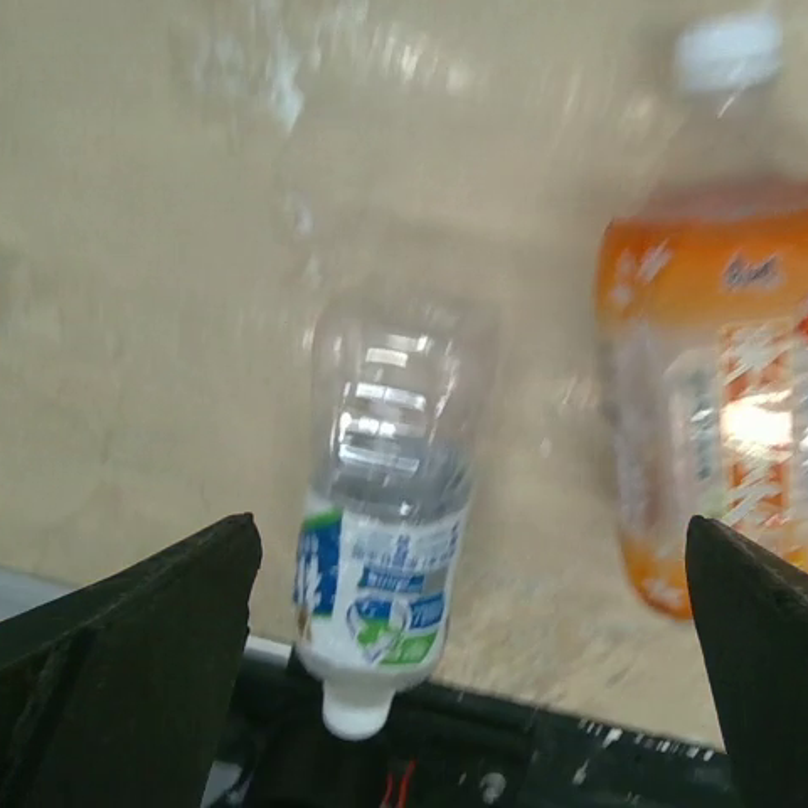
- how far is the blue-labelled bottle at 388,489 off the gripper centerline, left or right?
- left: 35 mm
- how far is the orange bottle at 754,388 off the gripper centerline, left or right?
- right: 82 mm
- if the hand moves 100 mm straight ahead, does it still fall short of the orange bottle at 754,388
Write 1 for yes and 0 for no.
- 0
